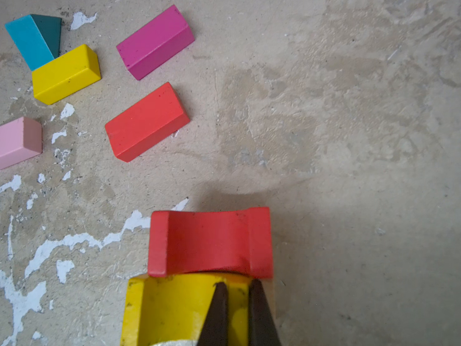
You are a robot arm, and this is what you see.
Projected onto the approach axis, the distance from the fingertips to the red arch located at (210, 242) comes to 2.2 centimetres.
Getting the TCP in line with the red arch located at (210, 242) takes 1.1 centimetres left and 0.8 centimetres up.
